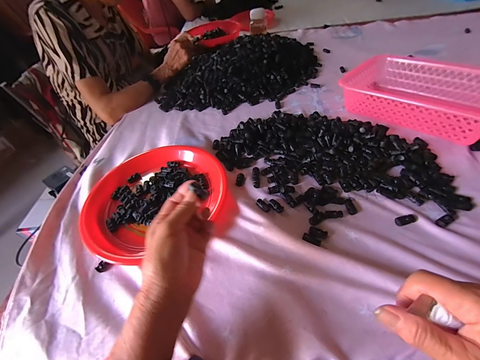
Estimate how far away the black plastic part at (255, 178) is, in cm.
44.4
